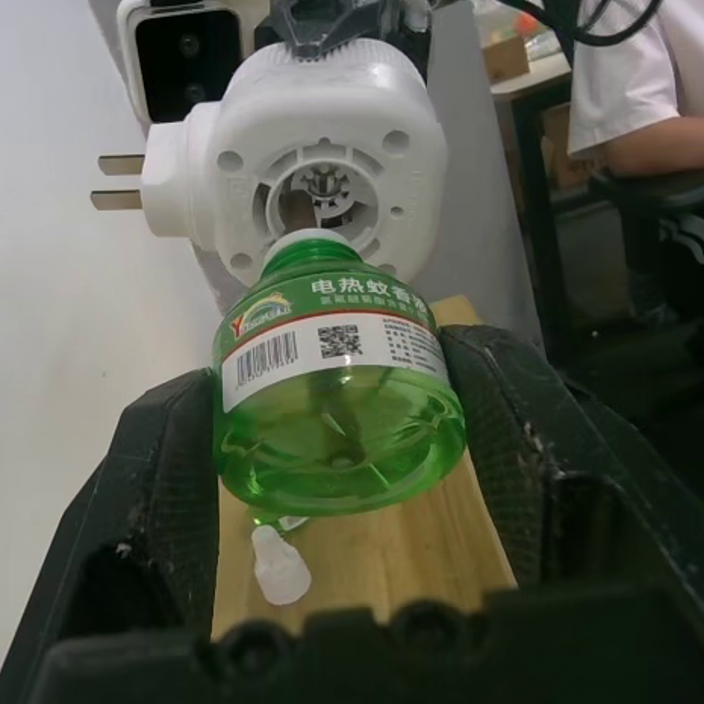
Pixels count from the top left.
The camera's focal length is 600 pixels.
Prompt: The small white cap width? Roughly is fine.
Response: 3 cm

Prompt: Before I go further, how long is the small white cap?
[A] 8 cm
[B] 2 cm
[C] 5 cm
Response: [C] 5 cm

